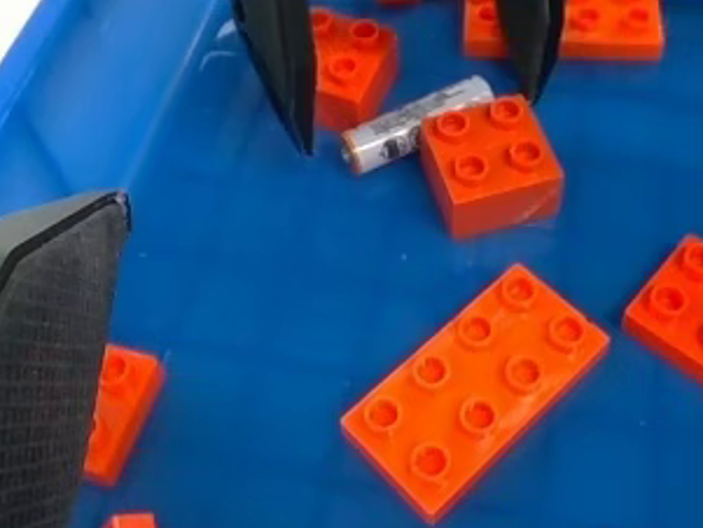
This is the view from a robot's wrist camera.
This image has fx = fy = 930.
Prompt: Which object, pixel x=272, y=171 or pixel x=8, y=232, has more distance to the camera?
Response: Of the pair pixel x=272, y=171 and pixel x=8, y=232, the one farther out is pixel x=272, y=171.

Prompt: How far from the camera would you say pixel x=145, y=396 is?
Response: The distance between the lens and pixel x=145, y=396 is 21.6 cm.

Prompt: Let me know how far beyond pixel x=87, y=218 pixel x=430, y=8 sits along the viewing direction.
Response: From the camera, pixel x=430, y=8 is more distant than pixel x=87, y=218 by 19.4 cm.

Prompt: For this image, determine the depth of pixel x=328, y=143.
Response: From where the picture was taken, pixel x=328, y=143 is about 25.9 cm away.

Prompt: I need the actual distance from pixel x=145, y=396 to pixel x=87, y=218, not the on-screen one.
Response: Pixel x=145, y=396 and pixel x=87, y=218 are 13.4 cm apart.

Prompt: please estimate depth for pixel x=239, y=197
Response: Seen from the camera, pixel x=239, y=197 lies at a depth of 25.2 cm.

